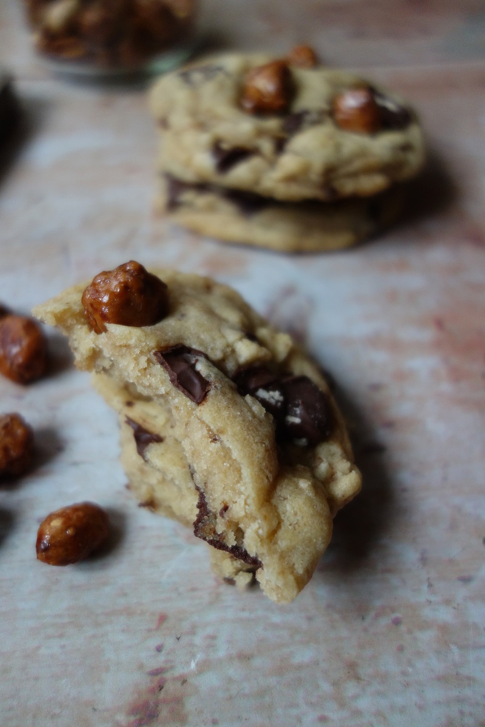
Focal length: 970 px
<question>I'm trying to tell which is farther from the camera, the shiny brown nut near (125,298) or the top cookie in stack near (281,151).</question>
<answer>the top cookie in stack</answer>
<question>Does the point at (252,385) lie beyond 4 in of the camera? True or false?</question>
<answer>true</answer>
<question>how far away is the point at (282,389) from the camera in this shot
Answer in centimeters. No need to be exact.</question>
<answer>20 cm</answer>
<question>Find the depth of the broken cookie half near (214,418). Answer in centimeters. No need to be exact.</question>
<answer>18 cm</answer>
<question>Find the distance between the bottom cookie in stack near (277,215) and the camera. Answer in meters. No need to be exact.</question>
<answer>0.26 m</answer>
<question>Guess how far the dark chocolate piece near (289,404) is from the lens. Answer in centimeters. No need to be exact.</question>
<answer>19 cm</answer>
